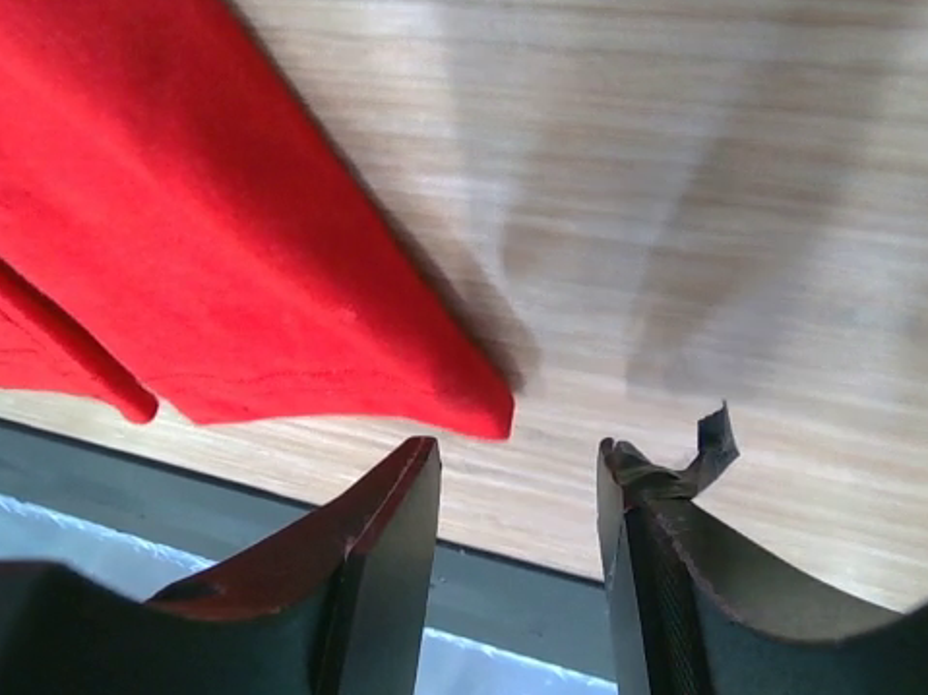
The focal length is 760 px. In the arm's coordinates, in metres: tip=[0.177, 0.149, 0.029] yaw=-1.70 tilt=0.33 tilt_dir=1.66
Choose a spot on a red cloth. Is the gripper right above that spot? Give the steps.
Red cloth: at (136, 223)
Spot straight below the gripper: (549, 364)
Error right in the picture ≈ -0.085 m
Error up in the picture ≈ 0.023 m
Picture right, in the arm's axes = (cos(yaw), sin(yaw)) = (cos(-1.70), sin(-1.70)) = (-0.129, -0.992)
Picture up, in the arm's axes = (-sin(yaw), cos(yaw)) = (0.992, -0.129)
Move = error right × picture right + error up × picture up = -0.085 × (-0.129, -0.992) + 0.023 × (0.992, -0.129) = (0.034, 0.081) m
New position = tip + move = (0.177, 0.149) + (0.034, 0.081) = (0.211, 0.230) m
Length of the move = √(0.034² + 0.081²) = 0.088 m
Lined up (within 0.02 m)? 0.088 ≥ 0.02, so no
